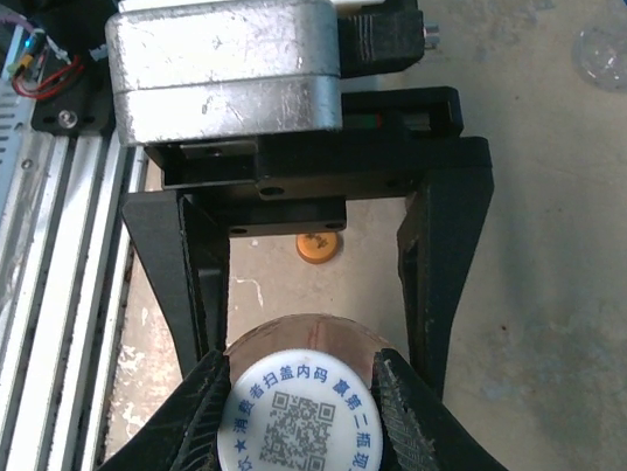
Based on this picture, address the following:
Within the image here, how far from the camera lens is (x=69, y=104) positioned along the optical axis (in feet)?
1.217

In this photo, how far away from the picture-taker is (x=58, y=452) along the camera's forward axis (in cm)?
30.3

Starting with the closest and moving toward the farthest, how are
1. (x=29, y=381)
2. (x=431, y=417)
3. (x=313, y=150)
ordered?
(x=431, y=417) < (x=313, y=150) < (x=29, y=381)

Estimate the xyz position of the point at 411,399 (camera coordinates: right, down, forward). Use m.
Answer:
(0.015, 0.025, 0.071)

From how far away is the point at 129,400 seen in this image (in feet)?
1.023

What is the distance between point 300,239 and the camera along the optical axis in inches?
12.84

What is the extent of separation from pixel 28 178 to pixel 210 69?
35.9cm

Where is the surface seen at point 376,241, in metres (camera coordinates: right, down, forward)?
(0.045, 0.004, 0.335)

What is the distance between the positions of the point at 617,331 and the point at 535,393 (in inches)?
2.76

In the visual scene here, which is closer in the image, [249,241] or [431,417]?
[431,417]

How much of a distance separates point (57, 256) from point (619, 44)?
442 millimetres

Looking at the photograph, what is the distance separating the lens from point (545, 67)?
0.370 meters

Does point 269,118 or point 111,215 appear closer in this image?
point 269,118

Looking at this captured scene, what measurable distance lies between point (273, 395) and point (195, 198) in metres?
0.089

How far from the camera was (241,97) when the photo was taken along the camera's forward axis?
0.077 m

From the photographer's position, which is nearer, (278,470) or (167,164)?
(278,470)

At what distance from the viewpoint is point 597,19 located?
0.335m

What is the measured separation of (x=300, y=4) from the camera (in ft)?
0.244

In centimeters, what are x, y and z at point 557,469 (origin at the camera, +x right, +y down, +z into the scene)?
(15.0, 14.3, 29.0)

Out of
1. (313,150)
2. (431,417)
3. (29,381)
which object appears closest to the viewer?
(431,417)

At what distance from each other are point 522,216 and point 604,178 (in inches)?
2.72

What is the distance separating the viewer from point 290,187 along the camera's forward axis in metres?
0.142
